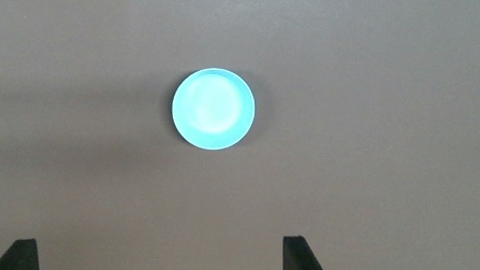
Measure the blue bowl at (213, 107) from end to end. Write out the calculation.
Actual size ≈ 12.0 cm
Opposite edges: (172, 108), (253, 108)
Size in the image = 253 − 172 = 81 px
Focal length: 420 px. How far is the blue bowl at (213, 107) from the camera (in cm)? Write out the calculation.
Depth = focal length × actual size ÷ size in the image = 420 × 12.0 ÷ 81 = 62.2 cm
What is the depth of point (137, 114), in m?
0.642
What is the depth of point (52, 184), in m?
0.659
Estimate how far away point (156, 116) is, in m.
0.642
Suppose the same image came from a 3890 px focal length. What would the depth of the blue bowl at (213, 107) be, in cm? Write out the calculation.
Depth = focal length × actual size ÷ size in the image = 3890 × 12.0 ÷ 81 = 576.3 cm
